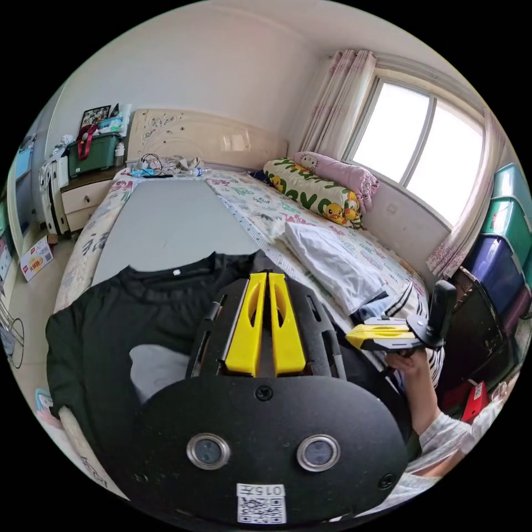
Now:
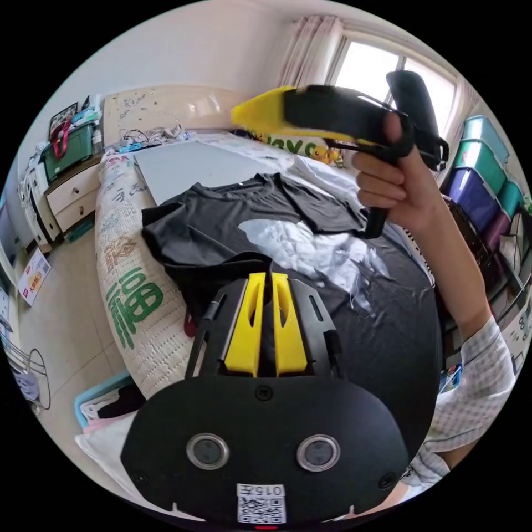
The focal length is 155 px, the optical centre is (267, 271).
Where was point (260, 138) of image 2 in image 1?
[276, 186]
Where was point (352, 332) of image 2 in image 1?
out of view
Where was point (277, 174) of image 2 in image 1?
[239, 257]
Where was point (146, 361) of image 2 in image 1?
out of view
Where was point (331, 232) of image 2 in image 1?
hidden
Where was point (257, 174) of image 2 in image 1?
[213, 255]
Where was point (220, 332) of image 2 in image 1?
on the gripper
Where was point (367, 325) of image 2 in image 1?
out of view
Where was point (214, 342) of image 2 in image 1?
on the gripper
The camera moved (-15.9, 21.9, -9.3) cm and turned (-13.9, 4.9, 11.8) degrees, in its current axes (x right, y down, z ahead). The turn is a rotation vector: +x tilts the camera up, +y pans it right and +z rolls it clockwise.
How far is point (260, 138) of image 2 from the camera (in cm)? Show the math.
Same point in image 1: (276, 186)
Lens distortion: too large to triangulate
Estimated depth ~ 127.0 cm
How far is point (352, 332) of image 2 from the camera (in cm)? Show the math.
Same point in image 1: out of view, so can't triangulate
Estimated depth ~ 19.5 cm
